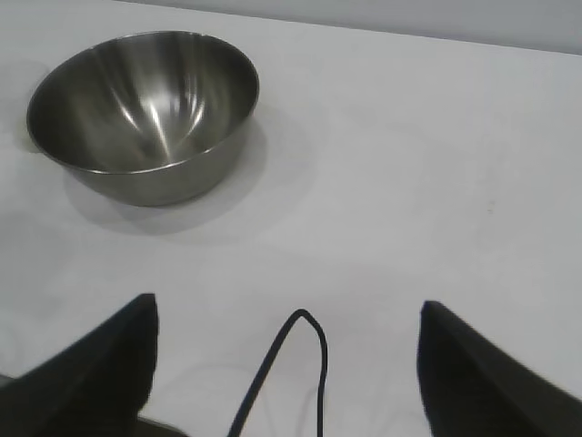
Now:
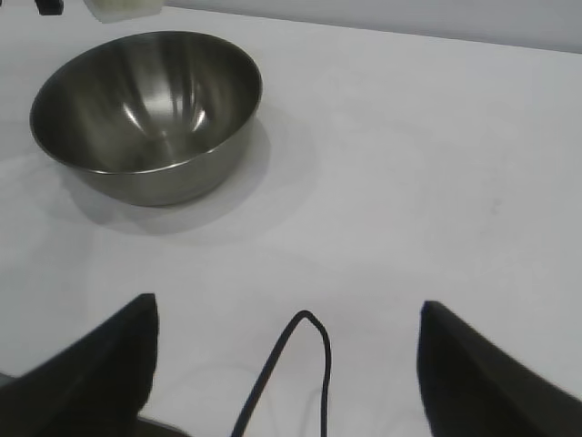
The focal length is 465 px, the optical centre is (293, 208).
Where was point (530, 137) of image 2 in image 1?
[526, 138]
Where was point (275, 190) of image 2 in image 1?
[272, 190]
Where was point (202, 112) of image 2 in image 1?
[199, 112]
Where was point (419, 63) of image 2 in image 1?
[416, 63]
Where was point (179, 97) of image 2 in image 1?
[176, 98]
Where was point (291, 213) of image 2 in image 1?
[288, 213]
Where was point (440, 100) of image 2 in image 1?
[437, 100]
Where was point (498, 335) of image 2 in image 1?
[494, 334]
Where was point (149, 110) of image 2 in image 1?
[146, 110]
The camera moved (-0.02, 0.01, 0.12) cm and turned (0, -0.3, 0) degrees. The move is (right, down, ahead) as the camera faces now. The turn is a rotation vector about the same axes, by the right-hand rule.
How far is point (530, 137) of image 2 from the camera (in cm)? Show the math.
Same point in image 1: (526, 138)
Lens distortion: small
With the camera's turn undone = (526, 138) rotated by (0, 0.3, 0) degrees = (529, 138)
Parallax in x = 529 − 530 = -1 px, too small to triangulate
Depth by eye ≈ 53.0 cm
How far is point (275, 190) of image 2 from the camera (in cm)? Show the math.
Same point in image 1: (272, 190)
Lens distortion: small
With the camera's turn undone = (272, 190) rotated by (0, 0.3, 0) degrees = (274, 190)
Parallax in x = 274 − 275 = -1 px, too small to triangulate
Depth by eye ≈ 48.0 cm
